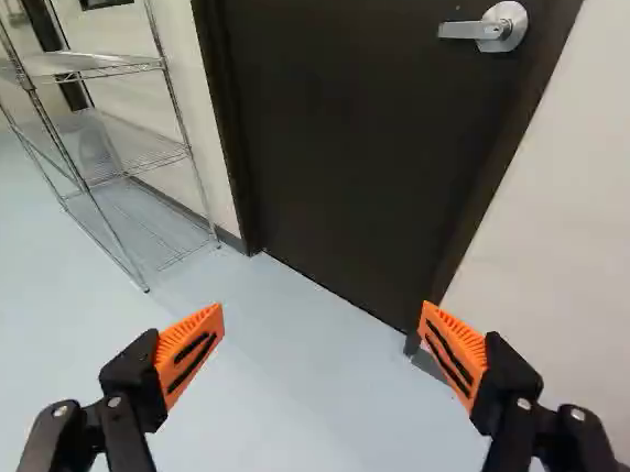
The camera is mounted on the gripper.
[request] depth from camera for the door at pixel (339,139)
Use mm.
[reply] 832 mm
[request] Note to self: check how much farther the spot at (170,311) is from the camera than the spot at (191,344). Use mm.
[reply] 1047 mm
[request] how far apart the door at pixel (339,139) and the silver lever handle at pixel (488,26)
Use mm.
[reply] 432 mm
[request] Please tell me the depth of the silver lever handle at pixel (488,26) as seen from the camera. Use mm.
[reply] 475 mm
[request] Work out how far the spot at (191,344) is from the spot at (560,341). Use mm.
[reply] 863 mm
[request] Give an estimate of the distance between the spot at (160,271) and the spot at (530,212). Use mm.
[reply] 1552 mm
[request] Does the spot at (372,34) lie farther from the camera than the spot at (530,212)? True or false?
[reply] true
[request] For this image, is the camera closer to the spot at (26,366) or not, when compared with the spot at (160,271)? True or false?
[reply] true
